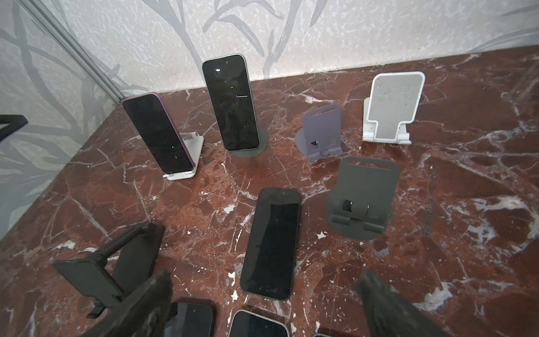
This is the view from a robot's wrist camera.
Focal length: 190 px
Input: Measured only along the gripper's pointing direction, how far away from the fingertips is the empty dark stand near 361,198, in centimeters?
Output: Still 12.1 centimeters.
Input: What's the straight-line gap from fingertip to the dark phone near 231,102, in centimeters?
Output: The dark phone near 231,102 is 27.8 centimeters away.
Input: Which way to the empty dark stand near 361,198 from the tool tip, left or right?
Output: From what I can see, right.
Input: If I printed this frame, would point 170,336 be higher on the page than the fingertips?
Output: No.
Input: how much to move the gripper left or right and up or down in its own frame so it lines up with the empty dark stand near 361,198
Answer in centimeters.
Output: It's 11.8 centimeters to the right and 4.0 centimeters down.
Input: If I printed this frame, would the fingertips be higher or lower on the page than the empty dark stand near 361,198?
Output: In the frame, the fingertips appear lower than the empty dark stand near 361,198.
